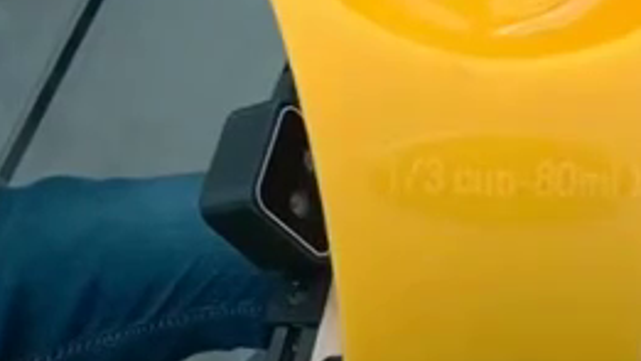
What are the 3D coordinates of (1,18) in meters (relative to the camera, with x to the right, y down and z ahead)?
(-1.001, -0.505, 2.644)

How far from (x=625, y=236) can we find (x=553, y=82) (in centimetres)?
1.7

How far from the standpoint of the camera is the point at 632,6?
2.63 inches

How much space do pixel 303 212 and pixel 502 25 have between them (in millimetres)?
201

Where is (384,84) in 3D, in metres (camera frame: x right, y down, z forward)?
(0.006, -0.008, 0.068)

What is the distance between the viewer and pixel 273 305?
0.960ft

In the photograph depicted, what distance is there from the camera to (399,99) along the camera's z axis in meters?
0.068

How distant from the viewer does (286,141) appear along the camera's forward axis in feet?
0.887

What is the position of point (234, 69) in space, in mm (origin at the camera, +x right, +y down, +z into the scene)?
(-189, -244, 1839)

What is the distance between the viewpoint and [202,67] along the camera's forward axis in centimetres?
190.8

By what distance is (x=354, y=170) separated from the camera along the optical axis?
0.237ft

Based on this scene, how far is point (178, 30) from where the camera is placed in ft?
6.746

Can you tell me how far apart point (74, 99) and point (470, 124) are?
7.123ft

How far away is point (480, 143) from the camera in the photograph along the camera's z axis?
0.068 metres

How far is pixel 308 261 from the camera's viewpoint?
10.84 inches
